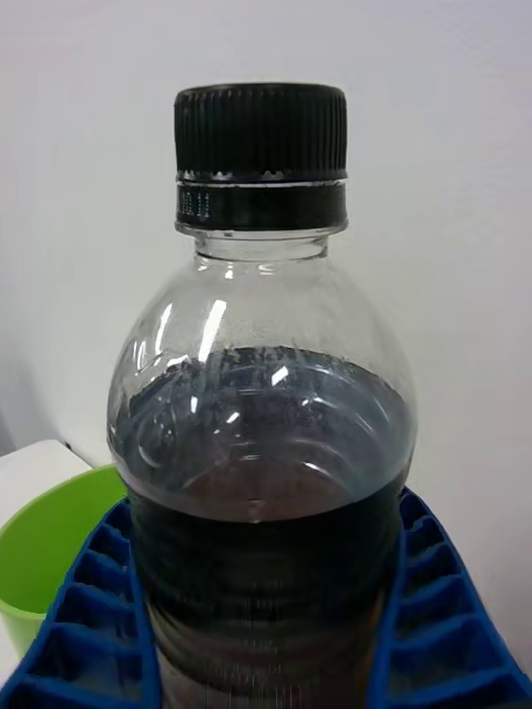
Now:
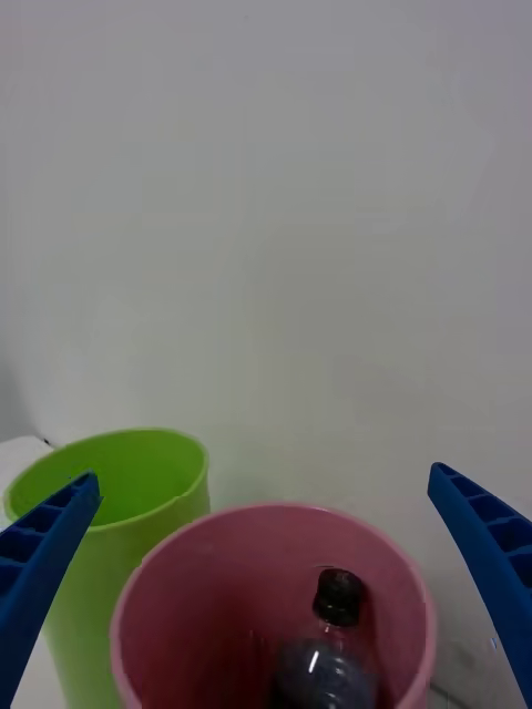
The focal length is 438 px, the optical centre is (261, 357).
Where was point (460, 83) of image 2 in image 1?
out of view
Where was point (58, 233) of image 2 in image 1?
[58, 232]
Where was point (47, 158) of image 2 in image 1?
[40, 149]
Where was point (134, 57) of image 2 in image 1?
[120, 17]
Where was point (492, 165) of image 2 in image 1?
out of view
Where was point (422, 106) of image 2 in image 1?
[506, 41]
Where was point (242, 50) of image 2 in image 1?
out of view
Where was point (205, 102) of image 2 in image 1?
[205, 67]
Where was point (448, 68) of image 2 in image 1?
out of view
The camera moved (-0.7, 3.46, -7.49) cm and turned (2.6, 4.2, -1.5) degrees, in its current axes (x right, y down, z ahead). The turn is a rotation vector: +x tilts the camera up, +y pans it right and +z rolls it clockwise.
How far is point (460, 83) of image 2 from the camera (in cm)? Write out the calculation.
In image 1: out of view, so can't triangulate
Depth ~ 26.1 cm
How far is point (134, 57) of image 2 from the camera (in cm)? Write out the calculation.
In image 1: (120, 17)
Lens distortion: too large to triangulate
Depth ~ 42.9 cm
